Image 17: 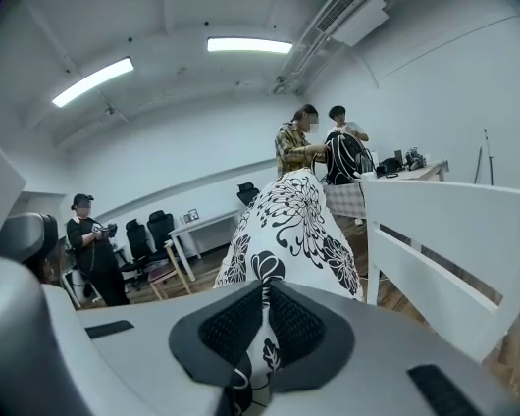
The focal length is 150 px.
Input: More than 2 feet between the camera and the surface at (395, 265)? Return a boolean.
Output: false
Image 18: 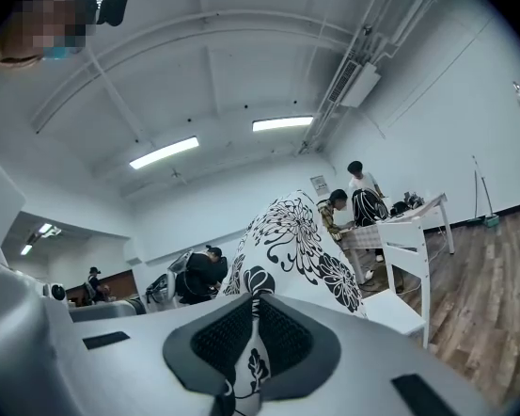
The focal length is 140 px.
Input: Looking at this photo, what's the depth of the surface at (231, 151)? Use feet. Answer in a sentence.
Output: From the lens, the surface at (231, 151) is about 10.7 feet away.
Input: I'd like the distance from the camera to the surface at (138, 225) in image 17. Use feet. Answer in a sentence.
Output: Looking through the camera, the surface at (138, 225) in image 17 is about 7.4 feet away.
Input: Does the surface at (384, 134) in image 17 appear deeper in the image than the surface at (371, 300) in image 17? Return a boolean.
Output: true
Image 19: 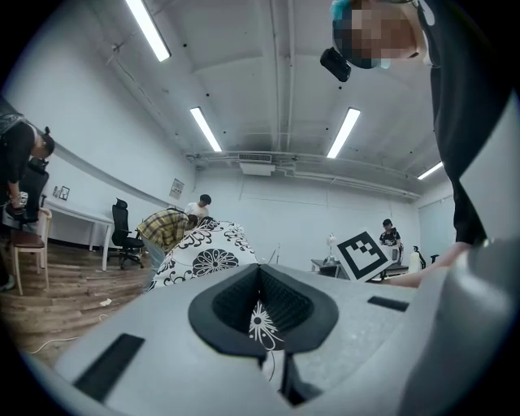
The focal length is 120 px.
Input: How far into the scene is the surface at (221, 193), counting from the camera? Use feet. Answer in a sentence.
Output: From the look of it, the surface at (221, 193) is 12.5 feet from the camera.
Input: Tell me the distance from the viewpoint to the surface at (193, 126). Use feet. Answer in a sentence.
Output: From the lens, the surface at (193, 126) is about 8.4 feet away.
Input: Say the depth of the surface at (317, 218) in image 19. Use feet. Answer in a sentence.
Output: Seen from the camera, the surface at (317, 218) in image 19 lies at a depth of 10.7 feet.
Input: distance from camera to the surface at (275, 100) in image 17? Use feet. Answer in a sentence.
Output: The range from the camera to the surface at (275, 100) in image 17 is 9.7 feet.
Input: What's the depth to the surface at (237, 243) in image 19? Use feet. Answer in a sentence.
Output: The distance between the lens and the surface at (237, 243) in image 19 is 1.0 feet.
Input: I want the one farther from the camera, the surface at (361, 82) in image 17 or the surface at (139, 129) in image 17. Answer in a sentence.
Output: Ranking the surface at (361, 82) in image 17 and the surface at (139, 129) in image 17 by depth, the farther comes out as the surface at (139, 129) in image 17.
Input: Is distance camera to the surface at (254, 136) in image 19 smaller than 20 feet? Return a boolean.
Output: true
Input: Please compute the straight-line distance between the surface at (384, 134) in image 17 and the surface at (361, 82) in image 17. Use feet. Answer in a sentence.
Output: The distance of the surface at (384, 134) in image 17 from the surface at (361, 82) in image 17 is about 3.4 feet.
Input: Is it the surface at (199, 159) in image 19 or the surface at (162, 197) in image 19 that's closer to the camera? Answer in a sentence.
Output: Measured from the camera, the closer of the surface at (199, 159) in image 19 and the surface at (162, 197) in image 19 is the surface at (162, 197) in image 19.
